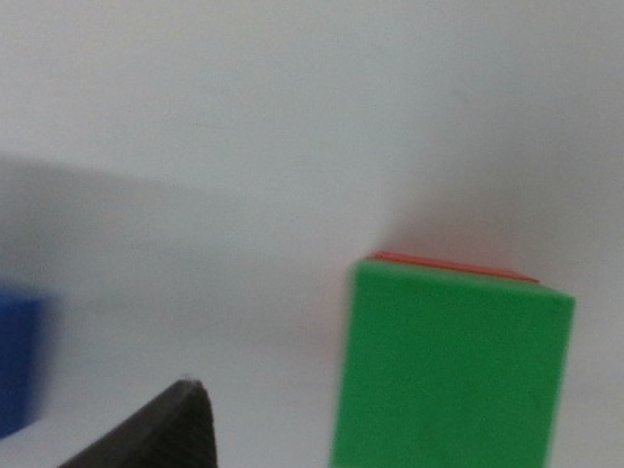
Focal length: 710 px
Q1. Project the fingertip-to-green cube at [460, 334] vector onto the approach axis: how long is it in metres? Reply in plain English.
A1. In the pointing direction, the distance still to close between the jaws and the green cube at [460, 334] is 0.049 meters.

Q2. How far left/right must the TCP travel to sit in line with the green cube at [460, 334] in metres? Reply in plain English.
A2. Seen from the wrist camera, the green cube at [460, 334] is offset from the fingertips by 0.010 meters to the right.

